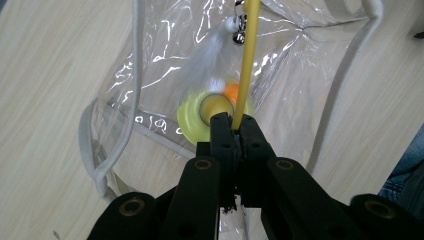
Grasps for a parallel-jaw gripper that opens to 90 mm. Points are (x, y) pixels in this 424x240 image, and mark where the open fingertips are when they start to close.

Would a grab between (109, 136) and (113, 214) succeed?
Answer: Yes

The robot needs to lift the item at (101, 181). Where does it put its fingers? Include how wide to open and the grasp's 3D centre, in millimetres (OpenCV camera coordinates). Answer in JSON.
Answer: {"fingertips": [[94, 169], [124, 151]], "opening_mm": 33, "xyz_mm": [-96, 38, 203]}

